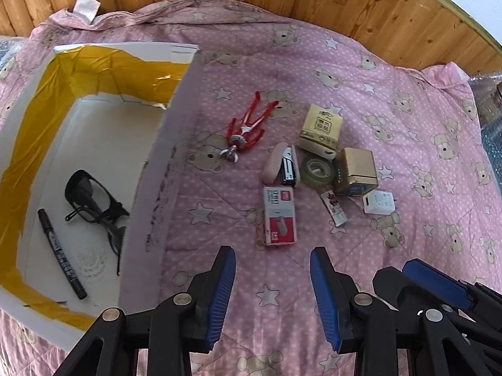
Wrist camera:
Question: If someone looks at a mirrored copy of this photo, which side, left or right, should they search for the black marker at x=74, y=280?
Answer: right

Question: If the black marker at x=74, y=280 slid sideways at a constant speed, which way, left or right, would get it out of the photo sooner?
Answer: left

